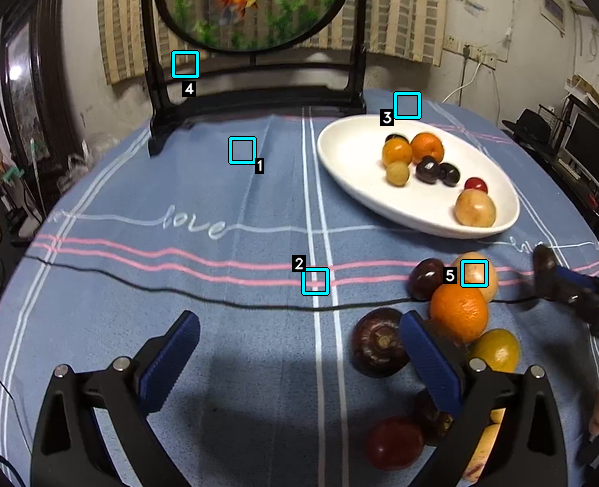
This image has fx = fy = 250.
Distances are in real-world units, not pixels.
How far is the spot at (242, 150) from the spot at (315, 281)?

22cm

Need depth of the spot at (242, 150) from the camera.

31cm

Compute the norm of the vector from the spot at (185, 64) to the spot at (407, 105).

93cm

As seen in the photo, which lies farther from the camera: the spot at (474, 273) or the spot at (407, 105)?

the spot at (407, 105)

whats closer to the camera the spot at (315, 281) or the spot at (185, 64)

the spot at (315, 281)

